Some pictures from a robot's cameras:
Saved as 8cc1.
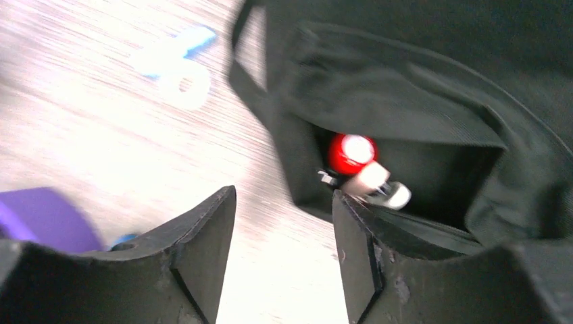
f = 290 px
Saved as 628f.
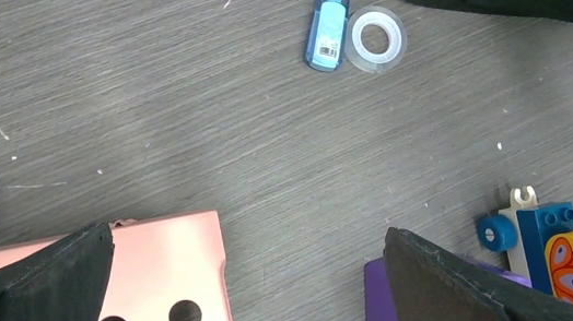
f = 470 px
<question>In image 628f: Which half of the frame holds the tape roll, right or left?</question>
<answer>right</answer>
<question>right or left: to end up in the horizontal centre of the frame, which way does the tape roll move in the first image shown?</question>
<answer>right</answer>
